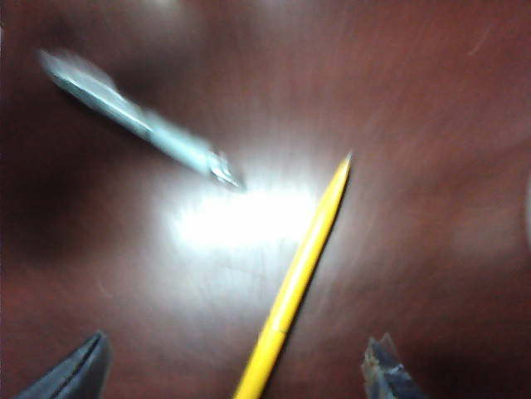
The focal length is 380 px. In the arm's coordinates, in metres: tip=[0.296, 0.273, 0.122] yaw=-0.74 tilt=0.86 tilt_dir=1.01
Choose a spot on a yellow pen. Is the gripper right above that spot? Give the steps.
Yellow pen: pixel (299, 274)
Spot straight below the gripper: (281, 332)
Error right in the image ≈ 0.007 m
Error up in the image ≈ 0.023 m
Image right, in the arm's axes = (cos(yaw), sin(yaw)) = (cos(-0.74), sin(-0.74)) = (0.738, -0.674)
Image up, in the arm's axes = (-sin(yaw), cos(yaw)) = (0.674, 0.738)
Move = error right × image right + error up × image up = 0.007 × (0.738, -0.674) + 0.023 × (0.674, 0.738) = (0.021, 0.012) m
New position = tip + move = (0.296, 0.273) + (0.021, 0.012) = (0.317, 0.285) m
Length of the move = √(0.021² + 0.012²) = 0.024 m
Lined up (within 0.02 m)? 0.024 ≥ 0.02, so no
